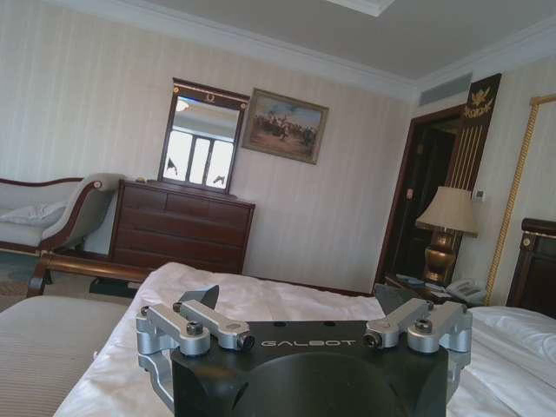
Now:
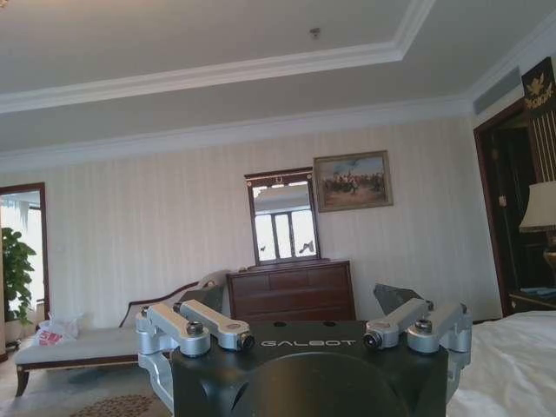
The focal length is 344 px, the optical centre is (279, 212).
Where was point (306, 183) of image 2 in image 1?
[237, 113]
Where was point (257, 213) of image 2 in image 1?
[176, 127]
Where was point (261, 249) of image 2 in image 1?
[168, 166]
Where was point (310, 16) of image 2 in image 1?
out of view
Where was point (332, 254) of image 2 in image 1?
[241, 193]
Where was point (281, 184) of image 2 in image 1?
[211, 105]
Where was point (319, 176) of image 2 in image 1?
[253, 110]
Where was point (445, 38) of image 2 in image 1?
[425, 12]
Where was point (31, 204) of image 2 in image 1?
out of view
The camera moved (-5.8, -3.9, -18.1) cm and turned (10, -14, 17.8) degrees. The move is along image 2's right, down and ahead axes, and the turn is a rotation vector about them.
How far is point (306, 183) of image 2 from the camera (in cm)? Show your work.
In image 1: (237, 113)
Lens distortion: small
Corrected for the turn = (237, 113) rotated by (-10, 14, -17.8) degrees = (302, 179)
Parallax in x = 302 - 306 = -4 px, too small to triangulate
Estimated depth ≈ 372.9 cm
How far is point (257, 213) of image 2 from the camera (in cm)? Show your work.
In image 1: (176, 127)
Lens distortion: small
Corrected for the turn = (176, 127) rotated by (-10, 14, -17.8) degrees = (253, 211)
Parallax in x = 253 - 257 = -4 px, too small to triangulate
Estimated depth ≈ 372.7 cm
